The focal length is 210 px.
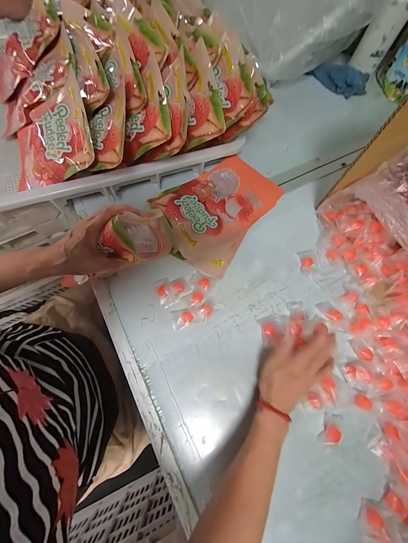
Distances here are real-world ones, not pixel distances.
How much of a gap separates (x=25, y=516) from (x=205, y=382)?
240 mm

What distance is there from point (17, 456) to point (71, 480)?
0.066m

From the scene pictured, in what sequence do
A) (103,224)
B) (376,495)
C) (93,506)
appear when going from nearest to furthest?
(103,224) → (376,495) → (93,506)

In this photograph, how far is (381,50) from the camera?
1.813 ft

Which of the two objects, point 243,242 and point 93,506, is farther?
point 93,506

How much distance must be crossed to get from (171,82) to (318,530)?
74.6 cm

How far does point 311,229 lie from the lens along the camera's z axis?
45.5 cm

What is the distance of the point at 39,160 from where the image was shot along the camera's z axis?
1.199ft

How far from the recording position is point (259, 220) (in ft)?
1.472

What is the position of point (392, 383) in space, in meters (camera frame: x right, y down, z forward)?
(0.313, 0.187, 0.345)

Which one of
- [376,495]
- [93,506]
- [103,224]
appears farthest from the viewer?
[93,506]

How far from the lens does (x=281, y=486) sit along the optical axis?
12.61 inches

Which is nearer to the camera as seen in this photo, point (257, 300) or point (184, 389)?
point (184, 389)

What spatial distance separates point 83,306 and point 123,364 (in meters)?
0.232

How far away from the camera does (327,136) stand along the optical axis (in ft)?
1.850

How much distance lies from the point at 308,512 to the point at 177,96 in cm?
69.2

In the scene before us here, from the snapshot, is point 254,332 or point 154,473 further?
point 154,473

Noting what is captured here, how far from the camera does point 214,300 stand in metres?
0.398

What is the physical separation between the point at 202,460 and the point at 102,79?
64.7 centimetres

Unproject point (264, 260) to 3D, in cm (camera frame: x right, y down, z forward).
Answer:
(12.5, -2.2, 42.9)

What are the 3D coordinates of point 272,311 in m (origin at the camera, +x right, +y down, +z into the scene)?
(0.131, 0.076, 0.398)

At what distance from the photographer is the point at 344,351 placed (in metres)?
0.380

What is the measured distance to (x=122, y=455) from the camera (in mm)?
389
